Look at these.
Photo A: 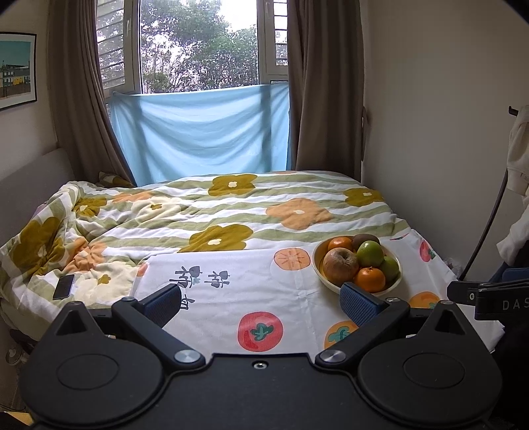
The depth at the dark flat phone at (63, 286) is 0.70m.
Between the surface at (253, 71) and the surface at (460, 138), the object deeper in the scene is the surface at (253, 71).
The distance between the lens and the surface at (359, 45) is 1.21m.
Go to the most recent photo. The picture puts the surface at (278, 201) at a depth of 1.23m.
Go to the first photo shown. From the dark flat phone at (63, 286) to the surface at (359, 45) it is 2.08m.
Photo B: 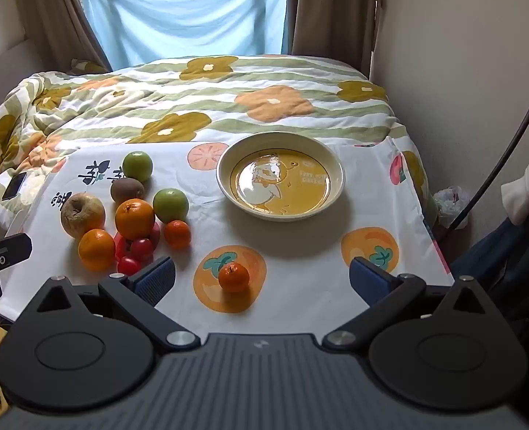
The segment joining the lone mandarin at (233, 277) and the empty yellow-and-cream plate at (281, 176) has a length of 0.21m.
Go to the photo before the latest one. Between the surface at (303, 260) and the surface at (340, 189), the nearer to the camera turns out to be the surface at (303, 260).
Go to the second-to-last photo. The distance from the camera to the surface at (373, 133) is 1.41m.
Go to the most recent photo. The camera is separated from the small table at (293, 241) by 0.38m.
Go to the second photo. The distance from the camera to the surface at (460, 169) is 0.78m.
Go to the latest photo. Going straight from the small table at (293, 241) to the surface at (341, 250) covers 0.07m.
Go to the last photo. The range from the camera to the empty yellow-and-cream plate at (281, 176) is 0.45m.
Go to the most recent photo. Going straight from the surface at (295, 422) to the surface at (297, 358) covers 0.02m.
